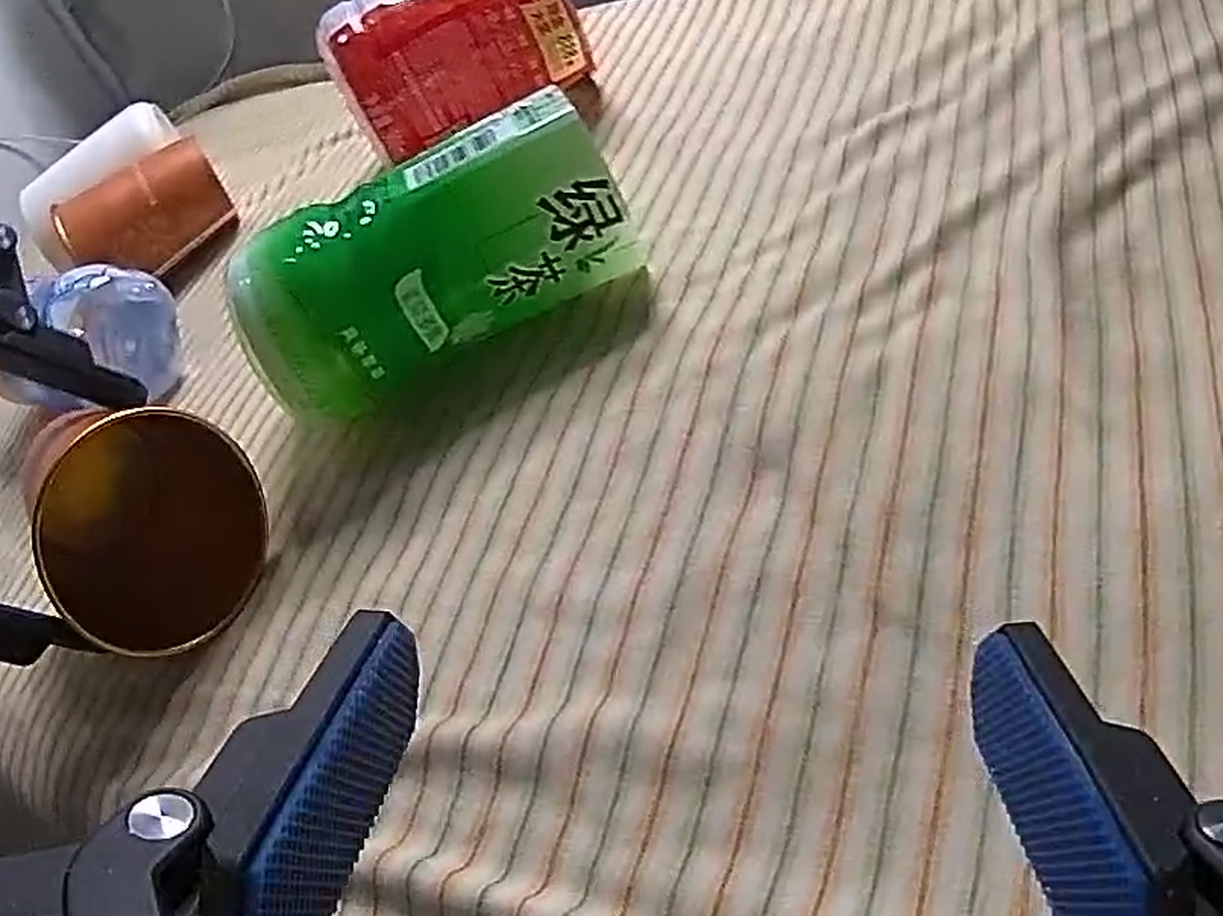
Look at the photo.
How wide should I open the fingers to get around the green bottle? 56 millimetres
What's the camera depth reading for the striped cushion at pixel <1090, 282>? 218 millimetres
